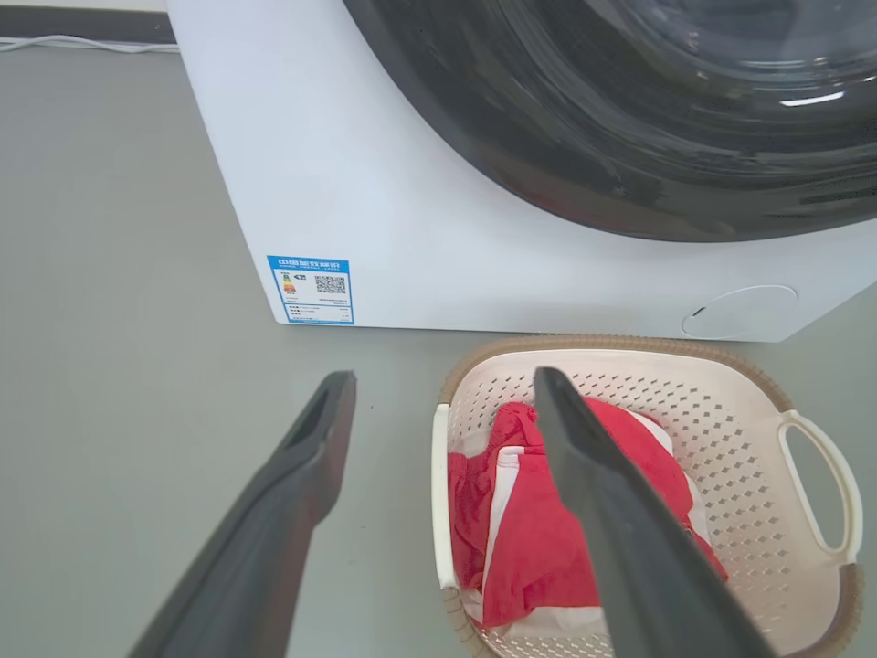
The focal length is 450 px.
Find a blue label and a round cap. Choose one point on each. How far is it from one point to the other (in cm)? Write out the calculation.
Blue label: pixel (311, 288), depth ≈ 42.9 cm
Round cap: pixel (739, 311), depth ≈ 48.7 cm
Gap in the image plane ≈ 45.1 cm
Depth gap = 48.7 − 42.9 = 5.8 cm
Distance = √(gap in the image plane² + depth gap²) = √(45.1² + 5.8²) = 45.5 cm
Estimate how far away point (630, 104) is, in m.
0.256
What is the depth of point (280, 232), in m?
0.361
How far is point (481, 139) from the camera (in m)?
0.265
